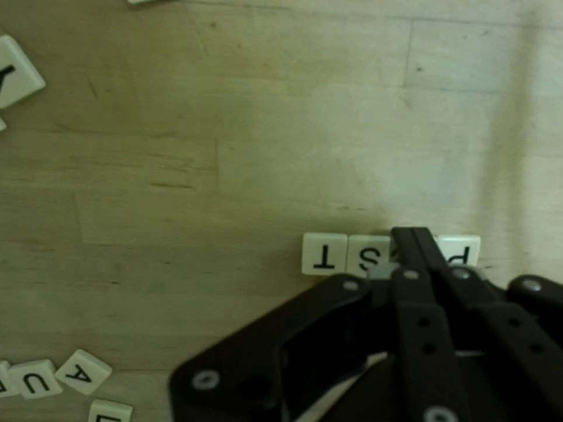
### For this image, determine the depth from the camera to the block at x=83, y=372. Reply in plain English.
The camera sees the block at x=83, y=372 at a depth of 0.199 m.

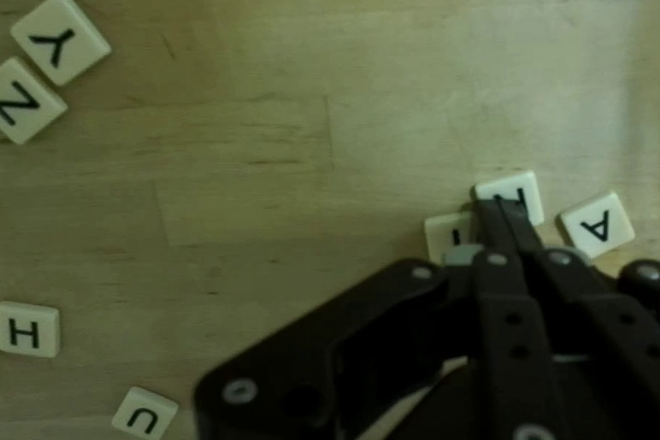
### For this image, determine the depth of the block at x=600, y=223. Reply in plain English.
The camera sees the block at x=600, y=223 at a depth of 0.176 m.

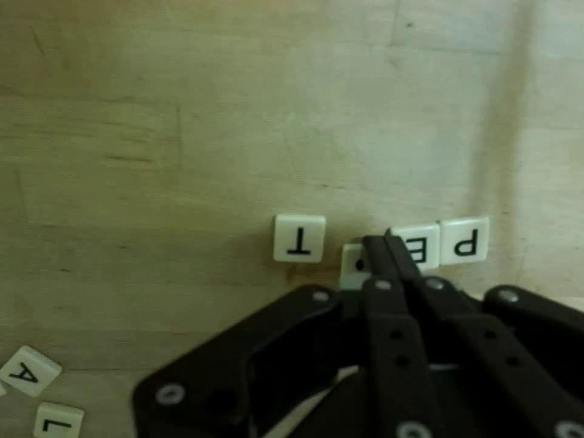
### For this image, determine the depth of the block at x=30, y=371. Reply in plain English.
The camera sees the block at x=30, y=371 at a depth of 0.186 m.

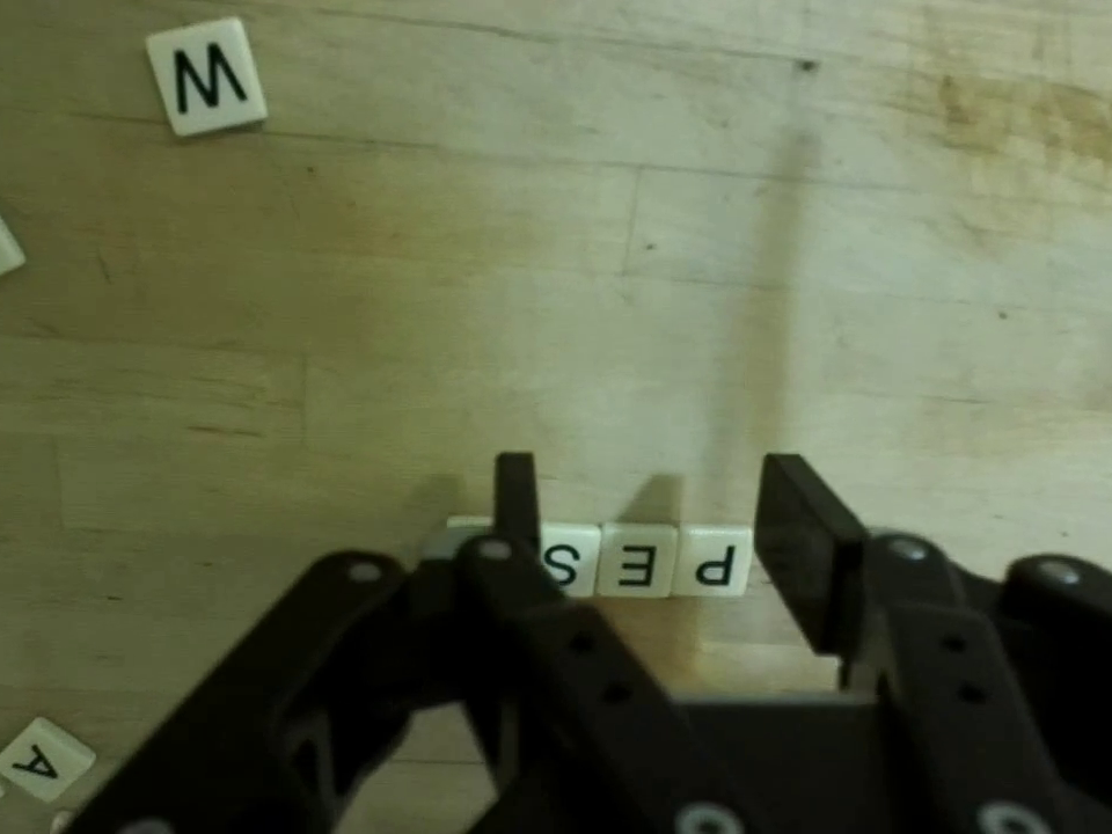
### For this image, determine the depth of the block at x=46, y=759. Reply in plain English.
The camera sees the block at x=46, y=759 at a depth of 0.220 m.

